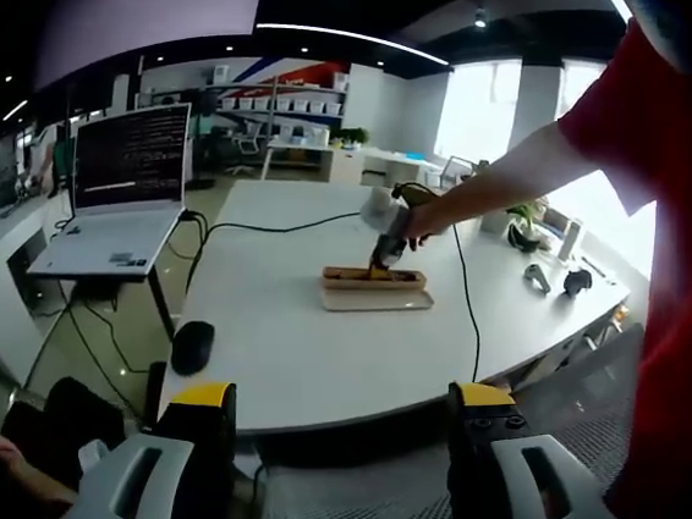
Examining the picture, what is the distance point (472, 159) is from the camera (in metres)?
3.512

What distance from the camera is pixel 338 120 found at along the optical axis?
4658mm

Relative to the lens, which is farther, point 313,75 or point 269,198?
point 313,75

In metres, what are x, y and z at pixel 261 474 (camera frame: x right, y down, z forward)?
(-0.115, 0.283, 0.240)

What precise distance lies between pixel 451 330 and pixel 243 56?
5.502 metres

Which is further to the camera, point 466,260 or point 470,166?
point 470,166

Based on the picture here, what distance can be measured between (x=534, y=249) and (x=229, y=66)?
545.3 centimetres

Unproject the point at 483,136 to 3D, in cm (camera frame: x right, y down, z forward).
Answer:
(210.0, -192.2, 324.8)

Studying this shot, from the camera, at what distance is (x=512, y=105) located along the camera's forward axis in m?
2.597

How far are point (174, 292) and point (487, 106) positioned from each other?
14.996 ft

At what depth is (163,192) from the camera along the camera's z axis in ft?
1.555

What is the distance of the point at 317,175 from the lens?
4.183 metres

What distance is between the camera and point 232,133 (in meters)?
4.025

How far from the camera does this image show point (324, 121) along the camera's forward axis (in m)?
4.584

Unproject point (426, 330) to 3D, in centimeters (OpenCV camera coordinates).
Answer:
(15.3, 13.6, 46.7)

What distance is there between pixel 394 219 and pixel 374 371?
0.257m

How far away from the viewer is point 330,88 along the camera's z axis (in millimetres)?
4291

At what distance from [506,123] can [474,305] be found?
11.769ft

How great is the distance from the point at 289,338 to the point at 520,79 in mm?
4029

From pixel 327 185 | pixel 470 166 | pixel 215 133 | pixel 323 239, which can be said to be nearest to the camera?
pixel 323 239

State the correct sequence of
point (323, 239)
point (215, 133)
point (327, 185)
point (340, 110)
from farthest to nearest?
point (340, 110)
point (215, 133)
point (327, 185)
point (323, 239)

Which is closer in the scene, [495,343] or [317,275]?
[495,343]

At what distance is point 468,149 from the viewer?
11.737 ft
